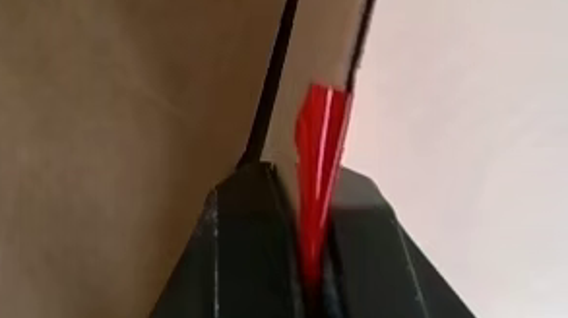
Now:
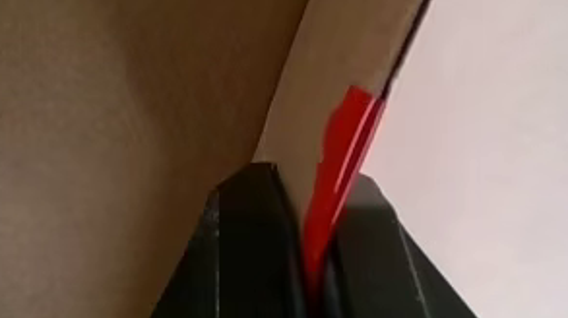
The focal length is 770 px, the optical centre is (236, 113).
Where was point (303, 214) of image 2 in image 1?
on the gripper
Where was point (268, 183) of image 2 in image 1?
on the gripper
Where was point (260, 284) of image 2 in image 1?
on the gripper
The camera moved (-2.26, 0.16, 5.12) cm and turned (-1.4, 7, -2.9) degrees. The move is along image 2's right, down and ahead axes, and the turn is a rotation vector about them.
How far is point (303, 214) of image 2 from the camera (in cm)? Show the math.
Same point in image 1: it moves with the camera, so can't triangulate
Depth ≈ 7.3 cm
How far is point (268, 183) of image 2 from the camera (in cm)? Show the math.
Same point in image 1: it moves with the camera, so can't triangulate
Depth ≈ 8.1 cm
